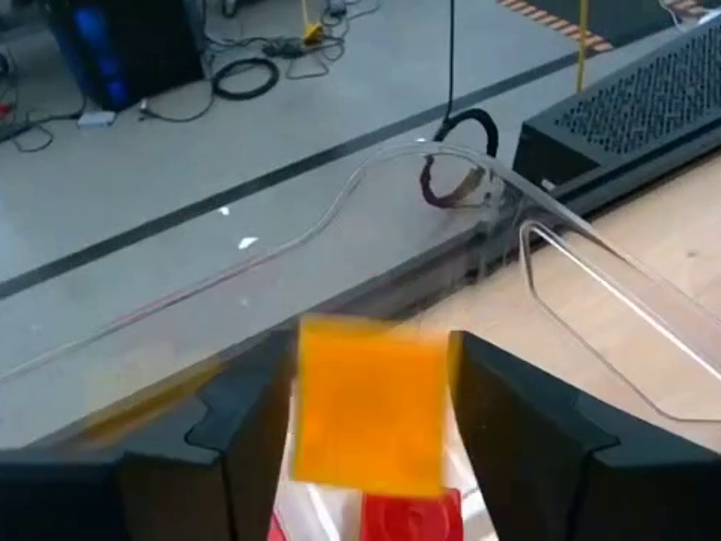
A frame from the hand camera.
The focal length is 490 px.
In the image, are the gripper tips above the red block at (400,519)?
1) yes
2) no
1)
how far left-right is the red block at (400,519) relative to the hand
0.5 inches right
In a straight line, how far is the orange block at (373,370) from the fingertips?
0.5 inches
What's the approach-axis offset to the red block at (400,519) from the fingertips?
0.3 inches
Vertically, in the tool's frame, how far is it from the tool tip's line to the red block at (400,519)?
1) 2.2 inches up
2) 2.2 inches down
2)
